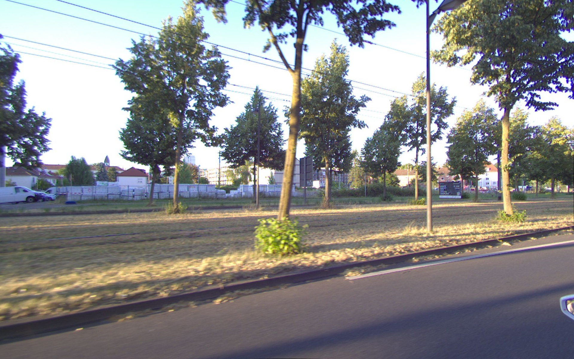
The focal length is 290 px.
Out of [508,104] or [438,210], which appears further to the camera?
[438,210]

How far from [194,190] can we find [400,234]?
3552cm

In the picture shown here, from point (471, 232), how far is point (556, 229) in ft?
13.4

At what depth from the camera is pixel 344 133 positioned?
35455mm

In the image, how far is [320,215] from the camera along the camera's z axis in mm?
12889

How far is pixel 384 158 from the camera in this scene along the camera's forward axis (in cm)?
3986

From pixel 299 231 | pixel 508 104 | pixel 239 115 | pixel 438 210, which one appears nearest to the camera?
pixel 299 231

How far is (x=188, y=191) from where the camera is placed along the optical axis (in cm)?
3907

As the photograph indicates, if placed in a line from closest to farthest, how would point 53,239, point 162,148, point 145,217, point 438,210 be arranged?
point 53,239 < point 145,217 < point 438,210 < point 162,148

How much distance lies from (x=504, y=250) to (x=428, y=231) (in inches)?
65.6

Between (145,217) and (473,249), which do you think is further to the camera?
(145,217)

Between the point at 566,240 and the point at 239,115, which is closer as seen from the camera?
the point at 566,240

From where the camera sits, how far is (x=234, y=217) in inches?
485

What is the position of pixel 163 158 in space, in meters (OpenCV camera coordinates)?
(-10.45, -1.89, 24.46)

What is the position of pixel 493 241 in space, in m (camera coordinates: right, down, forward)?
(5.04, 1.43, 7.27)

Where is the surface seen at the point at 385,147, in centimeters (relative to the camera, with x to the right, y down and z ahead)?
(1280, -436, 3916)

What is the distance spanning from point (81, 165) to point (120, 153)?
2480 cm

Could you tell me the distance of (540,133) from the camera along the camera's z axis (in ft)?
138

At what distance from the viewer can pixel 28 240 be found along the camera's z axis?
7011mm

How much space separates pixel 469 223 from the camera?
9.25 metres

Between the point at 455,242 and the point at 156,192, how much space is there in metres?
36.9

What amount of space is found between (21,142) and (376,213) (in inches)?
977

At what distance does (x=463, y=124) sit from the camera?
29964 millimetres
